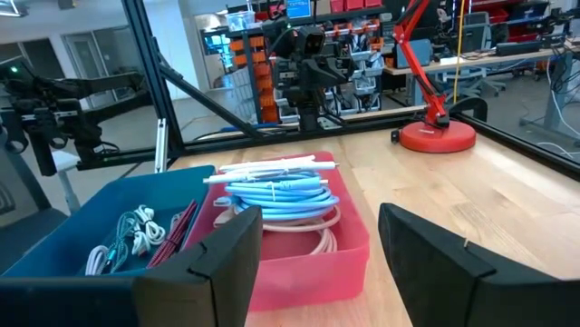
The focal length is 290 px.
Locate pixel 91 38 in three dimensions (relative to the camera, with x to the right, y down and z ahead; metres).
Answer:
(-2.898, -1.837, 4.217)

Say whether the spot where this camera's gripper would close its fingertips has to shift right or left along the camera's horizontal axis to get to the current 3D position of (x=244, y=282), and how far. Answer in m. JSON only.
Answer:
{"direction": "left", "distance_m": 0.024}

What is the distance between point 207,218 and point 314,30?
417 mm

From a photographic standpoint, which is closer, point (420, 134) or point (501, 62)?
point (420, 134)

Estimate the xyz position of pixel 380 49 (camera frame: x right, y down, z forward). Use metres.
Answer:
(0.706, -0.920, 2.325)

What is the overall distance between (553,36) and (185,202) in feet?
9.539

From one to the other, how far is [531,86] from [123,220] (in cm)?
477.2

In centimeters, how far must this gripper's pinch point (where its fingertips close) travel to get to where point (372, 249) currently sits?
27.2

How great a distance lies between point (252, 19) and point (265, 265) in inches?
117.20

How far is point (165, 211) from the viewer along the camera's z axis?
1.695 feet

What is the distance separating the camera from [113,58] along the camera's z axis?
4.353 meters

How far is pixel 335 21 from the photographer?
2.249 metres

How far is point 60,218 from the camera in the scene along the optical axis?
3.973 feet

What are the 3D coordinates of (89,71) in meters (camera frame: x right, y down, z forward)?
(-3.038, -1.410, 4.365)

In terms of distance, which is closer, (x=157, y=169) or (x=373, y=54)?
(x=157, y=169)

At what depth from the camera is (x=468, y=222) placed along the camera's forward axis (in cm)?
37.2

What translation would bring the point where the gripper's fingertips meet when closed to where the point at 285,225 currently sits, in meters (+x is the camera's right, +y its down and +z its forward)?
(-0.018, 0.055, 0.249)

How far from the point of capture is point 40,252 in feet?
1.116

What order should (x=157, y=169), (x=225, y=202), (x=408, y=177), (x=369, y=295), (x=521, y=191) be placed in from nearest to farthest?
(x=369, y=295), (x=225, y=202), (x=521, y=191), (x=408, y=177), (x=157, y=169)

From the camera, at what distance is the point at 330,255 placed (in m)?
0.264

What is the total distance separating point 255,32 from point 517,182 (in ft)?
8.994

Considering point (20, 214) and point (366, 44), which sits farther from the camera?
point (366, 44)

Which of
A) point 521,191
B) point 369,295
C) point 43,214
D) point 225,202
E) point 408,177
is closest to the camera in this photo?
point 369,295

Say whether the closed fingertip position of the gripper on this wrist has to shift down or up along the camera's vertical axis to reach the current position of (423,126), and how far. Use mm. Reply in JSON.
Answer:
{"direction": "up", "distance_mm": 105}

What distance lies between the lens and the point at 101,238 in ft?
1.464

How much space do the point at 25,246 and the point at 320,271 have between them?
126.8 centimetres

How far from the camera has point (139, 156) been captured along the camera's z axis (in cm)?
79.7
